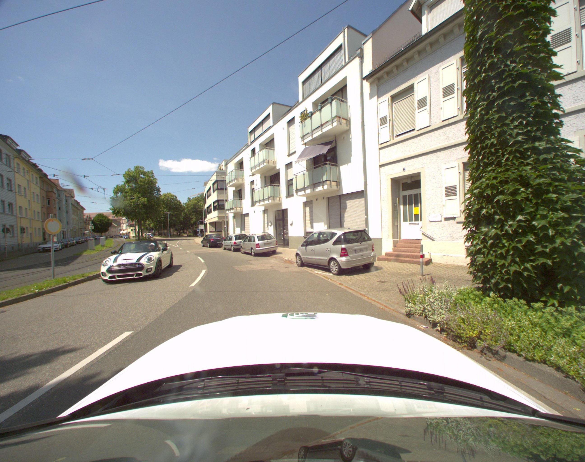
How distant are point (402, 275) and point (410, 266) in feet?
5.16

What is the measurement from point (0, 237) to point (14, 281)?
92.2 feet

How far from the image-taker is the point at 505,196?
9.57ft

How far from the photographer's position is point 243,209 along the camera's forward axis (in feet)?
79.3

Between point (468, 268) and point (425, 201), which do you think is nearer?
point (468, 268)

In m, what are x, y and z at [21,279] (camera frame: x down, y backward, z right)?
(2.16, -9.54, -11.99)

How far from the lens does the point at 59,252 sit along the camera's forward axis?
27196 millimetres

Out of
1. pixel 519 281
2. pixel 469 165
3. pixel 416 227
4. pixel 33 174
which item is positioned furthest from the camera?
pixel 33 174

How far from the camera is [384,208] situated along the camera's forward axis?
399 inches

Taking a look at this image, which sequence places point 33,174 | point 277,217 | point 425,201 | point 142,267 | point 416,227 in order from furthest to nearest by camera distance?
point 33,174
point 277,217
point 416,227
point 425,201
point 142,267

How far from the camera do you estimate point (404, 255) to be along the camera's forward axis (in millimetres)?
8994

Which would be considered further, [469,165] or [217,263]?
[217,263]

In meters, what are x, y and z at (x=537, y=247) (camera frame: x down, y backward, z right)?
(0.23, -2.84, 3.12)

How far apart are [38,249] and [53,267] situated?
32592mm

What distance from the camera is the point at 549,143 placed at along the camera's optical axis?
3.00m

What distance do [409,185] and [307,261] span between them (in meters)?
5.68

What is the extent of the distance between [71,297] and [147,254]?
245 centimetres

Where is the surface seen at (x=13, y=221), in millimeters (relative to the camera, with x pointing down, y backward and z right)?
(-1105, -29183, -37767)

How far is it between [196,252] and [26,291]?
37.7 ft

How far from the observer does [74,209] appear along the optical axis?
7811 cm

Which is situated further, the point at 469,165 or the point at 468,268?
the point at 469,165

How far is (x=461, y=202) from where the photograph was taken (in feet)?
10.9

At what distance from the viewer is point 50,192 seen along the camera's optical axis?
149 feet
